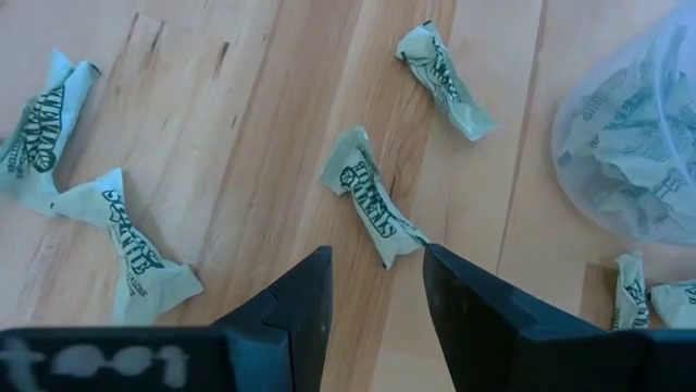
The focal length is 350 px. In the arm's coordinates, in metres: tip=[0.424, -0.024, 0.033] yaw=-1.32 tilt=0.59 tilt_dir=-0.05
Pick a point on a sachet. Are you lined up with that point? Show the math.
Sachet: at (370, 196)
Spot straight below the gripper: (359, 265)
Error right in the image ~ 0.002 m
Error up in the image ~ 0.026 m
Image right, in the arm's axes = (cos(yaw), sin(yaw)) = (cos(-1.32), sin(-1.32)) = (0.248, -0.969)
Image up, in the arm's axes = (-sin(yaw), cos(yaw)) = (0.969, 0.248)
Move = error right * image right + error up * image up = 0.002 * (0.248, -0.969) + 0.026 * (0.969, 0.248) = (0.026, 0.005) m
Target = tip + move = (0.424, -0.024) + (0.026, 0.005) = (0.450, -0.019) m
Length of the move = sqrt(0.026**2 + 0.005**2) = 0.026 m
Lined up (within 0.02 m)? 0.026 >= 0.02, so no
